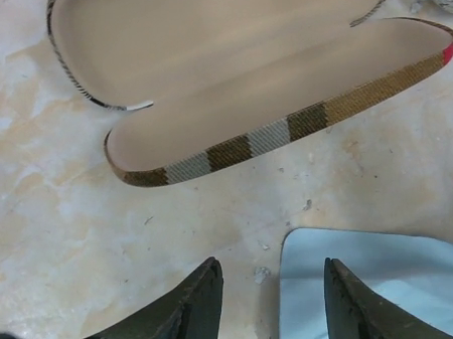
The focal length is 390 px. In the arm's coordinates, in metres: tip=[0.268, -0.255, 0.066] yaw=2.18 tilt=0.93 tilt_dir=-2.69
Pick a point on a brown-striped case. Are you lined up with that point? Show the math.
Brown-striped case: at (246, 67)
Spot straight below the gripper: (254, 261)
Error right in the picture ≈ -0.005 m
Error up in the picture ≈ 0.097 m
Picture right, in the arm's axes = (cos(yaw), sin(yaw)) = (cos(2.18), sin(2.18)) = (-0.572, 0.820)
Picture up, in the arm's axes = (-sin(yaw), cos(yaw)) = (-0.820, -0.572)
Move = error right × picture right + error up × picture up = -0.005 × (-0.572, 0.820) + 0.097 × (-0.820, -0.572) = (-0.077, -0.060) m
Goal = tip + move = (0.268, -0.255) + (-0.077, -0.060) = (0.191, -0.315) m
Length of the move = √((-0.077)² + (-0.060)²) = 0.098 m
Lined up (within 0.02 m)? 0.098 ≥ 0.02, so no
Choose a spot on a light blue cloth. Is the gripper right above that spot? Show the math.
Light blue cloth: at (397, 263)
Spot straight below the gripper: (254, 261)
Error right in the picture ≈ 0.079 m
Error up in the picture ≈ -0.003 m
Picture right, in the arm's axes = (cos(yaw), sin(yaw)) = (cos(2.18), sin(2.18)) = (-0.572, 0.820)
Picture up, in the arm's axes = (-sin(yaw), cos(yaw)) = (-0.820, -0.572)
Move = error right × picture right + error up × picture up = 0.079 × (-0.572, 0.820) + (-0.003) × (-0.820, -0.572) = (-0.043, 0.066) m
Goal = tip + move = (0.268, -0.255) + (-0.043, 0.066) = (0.225, -0.189) m
Length of the move = √((-0.043)² + 0.066²) = 0.079 m
Lined up (within 0.02 m)? 0.079 ≥ 0.02, so no
